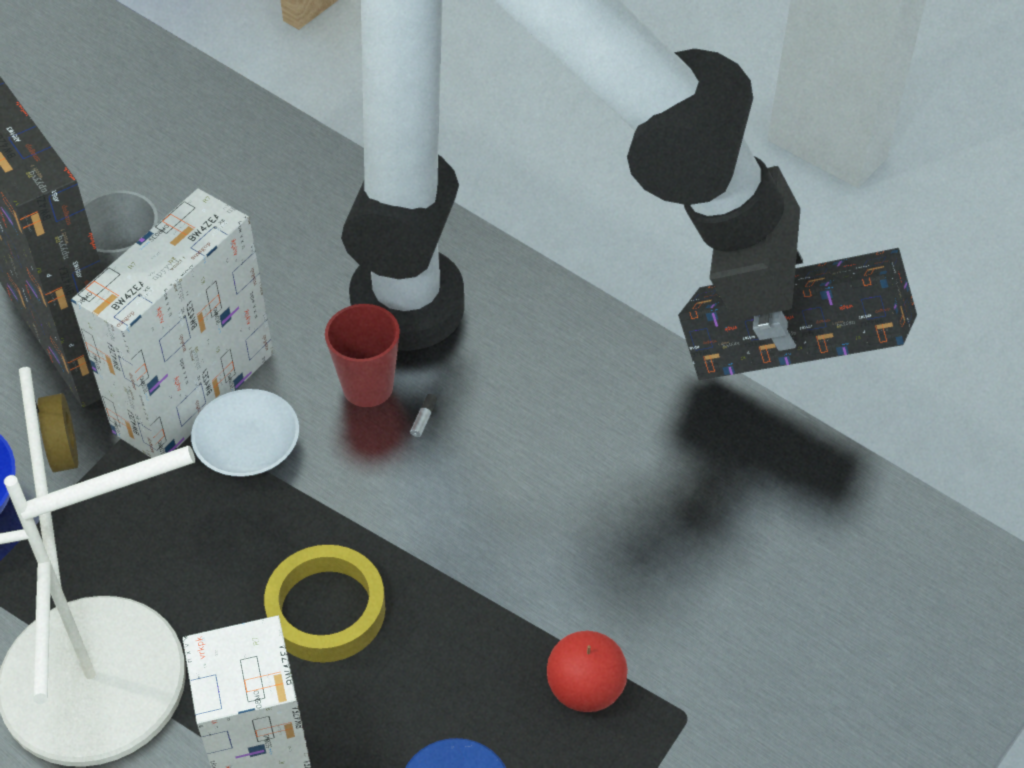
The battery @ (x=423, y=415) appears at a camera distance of 1.55 m.
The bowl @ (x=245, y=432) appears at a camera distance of 1.55 m.
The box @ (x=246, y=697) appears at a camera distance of 1.18 m.
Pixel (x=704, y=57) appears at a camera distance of 1.33 m.
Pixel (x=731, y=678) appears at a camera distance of 1.40 m.
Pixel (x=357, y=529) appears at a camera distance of 1.49 m.
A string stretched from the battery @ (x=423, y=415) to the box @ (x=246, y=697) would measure 0.43 m.
